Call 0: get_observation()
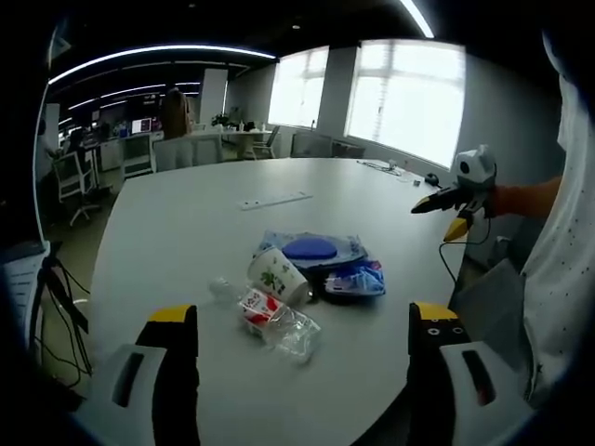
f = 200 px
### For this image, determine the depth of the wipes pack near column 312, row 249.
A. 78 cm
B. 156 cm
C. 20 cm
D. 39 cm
D

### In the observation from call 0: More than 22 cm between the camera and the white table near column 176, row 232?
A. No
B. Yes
B

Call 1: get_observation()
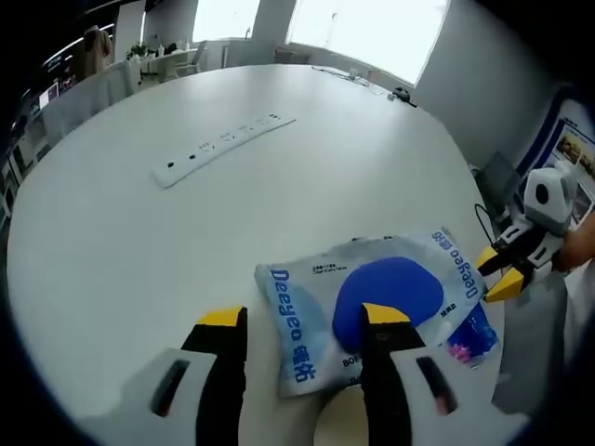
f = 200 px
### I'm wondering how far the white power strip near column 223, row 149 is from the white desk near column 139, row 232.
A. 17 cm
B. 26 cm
A

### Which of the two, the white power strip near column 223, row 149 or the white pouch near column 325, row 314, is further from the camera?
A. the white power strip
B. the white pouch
A

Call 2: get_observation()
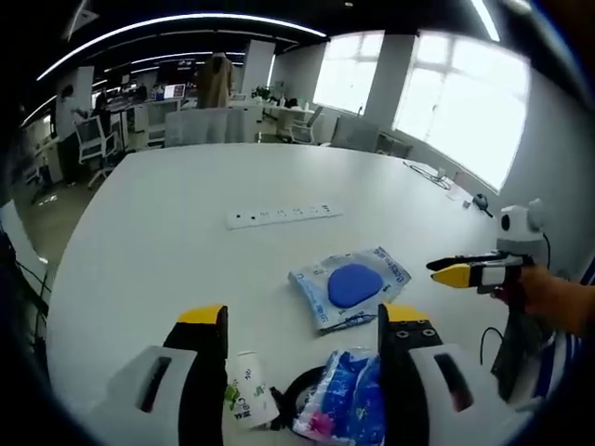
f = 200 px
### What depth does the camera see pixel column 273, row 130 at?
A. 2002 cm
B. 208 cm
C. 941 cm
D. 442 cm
D

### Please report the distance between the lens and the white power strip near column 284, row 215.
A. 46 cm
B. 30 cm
A

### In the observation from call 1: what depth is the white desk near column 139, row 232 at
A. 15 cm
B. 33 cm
A

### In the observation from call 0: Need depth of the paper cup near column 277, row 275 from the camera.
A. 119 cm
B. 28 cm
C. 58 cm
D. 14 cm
B

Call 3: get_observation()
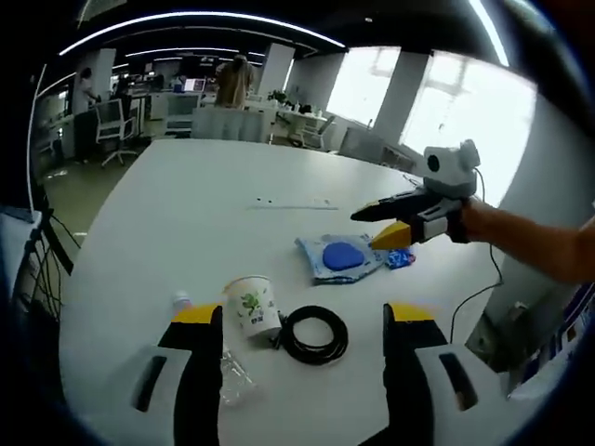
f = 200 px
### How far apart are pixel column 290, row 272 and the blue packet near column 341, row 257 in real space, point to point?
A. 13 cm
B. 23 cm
A

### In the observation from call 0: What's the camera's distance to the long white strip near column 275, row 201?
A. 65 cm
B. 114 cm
A

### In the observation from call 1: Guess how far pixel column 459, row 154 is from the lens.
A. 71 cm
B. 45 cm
A

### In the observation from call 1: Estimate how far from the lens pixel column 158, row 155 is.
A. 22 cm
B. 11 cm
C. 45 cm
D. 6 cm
A

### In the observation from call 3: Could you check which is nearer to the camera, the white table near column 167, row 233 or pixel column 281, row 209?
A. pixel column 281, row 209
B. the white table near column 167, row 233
B

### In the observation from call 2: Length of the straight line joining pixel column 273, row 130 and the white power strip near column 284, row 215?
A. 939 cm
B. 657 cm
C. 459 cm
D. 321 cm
C

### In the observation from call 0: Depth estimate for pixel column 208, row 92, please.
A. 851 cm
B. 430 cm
B

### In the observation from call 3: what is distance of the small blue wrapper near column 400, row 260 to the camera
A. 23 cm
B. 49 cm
B

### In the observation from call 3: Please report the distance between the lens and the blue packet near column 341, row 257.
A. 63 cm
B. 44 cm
B

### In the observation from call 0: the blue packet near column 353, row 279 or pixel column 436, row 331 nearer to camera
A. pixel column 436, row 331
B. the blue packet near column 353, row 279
A

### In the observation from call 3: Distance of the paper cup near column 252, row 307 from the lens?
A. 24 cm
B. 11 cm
A

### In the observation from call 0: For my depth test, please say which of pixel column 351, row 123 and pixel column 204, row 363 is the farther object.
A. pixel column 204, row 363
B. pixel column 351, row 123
B

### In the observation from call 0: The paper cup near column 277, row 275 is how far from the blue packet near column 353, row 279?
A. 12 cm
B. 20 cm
A

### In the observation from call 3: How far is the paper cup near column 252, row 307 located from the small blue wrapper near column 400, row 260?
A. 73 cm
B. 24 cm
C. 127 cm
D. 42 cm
D

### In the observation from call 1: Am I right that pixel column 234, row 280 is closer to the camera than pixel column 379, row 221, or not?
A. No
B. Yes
B

